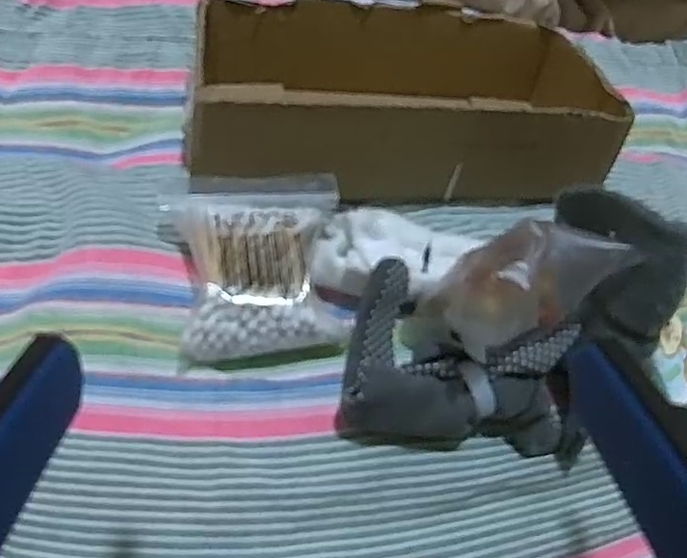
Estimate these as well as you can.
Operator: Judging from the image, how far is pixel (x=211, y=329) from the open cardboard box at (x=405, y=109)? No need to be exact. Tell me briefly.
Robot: About 5 inches apart.
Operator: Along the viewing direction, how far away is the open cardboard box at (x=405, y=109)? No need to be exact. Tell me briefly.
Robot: 11 inches from the camera.
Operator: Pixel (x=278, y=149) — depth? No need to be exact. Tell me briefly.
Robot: Depth: 11 inches.
